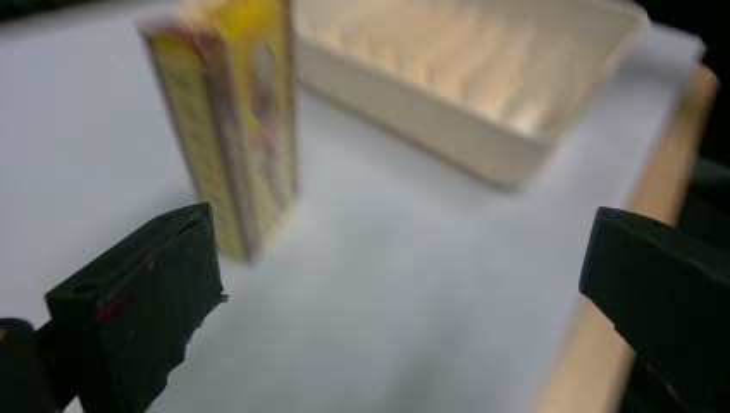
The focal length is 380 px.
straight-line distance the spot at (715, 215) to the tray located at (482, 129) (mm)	275
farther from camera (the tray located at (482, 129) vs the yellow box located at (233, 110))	tray
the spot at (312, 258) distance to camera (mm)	210
